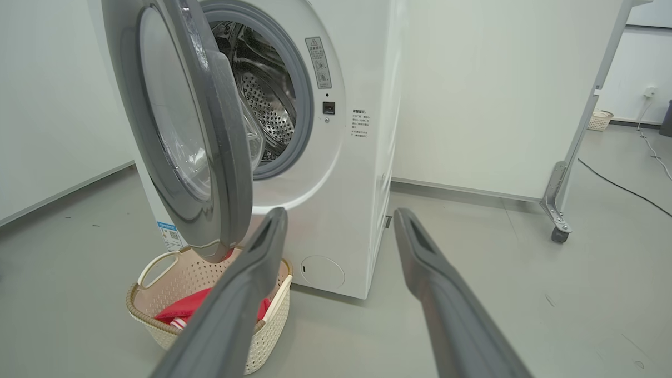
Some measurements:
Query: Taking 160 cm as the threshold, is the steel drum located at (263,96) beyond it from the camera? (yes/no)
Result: No.
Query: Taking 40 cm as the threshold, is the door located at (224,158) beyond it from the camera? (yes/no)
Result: No.
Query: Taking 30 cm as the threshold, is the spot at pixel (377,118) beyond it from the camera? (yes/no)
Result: Yes.
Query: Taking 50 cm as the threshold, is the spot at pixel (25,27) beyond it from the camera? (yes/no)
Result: Yes.
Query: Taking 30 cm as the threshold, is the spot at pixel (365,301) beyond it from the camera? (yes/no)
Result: Yes.
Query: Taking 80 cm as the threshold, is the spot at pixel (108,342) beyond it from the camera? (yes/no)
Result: No.
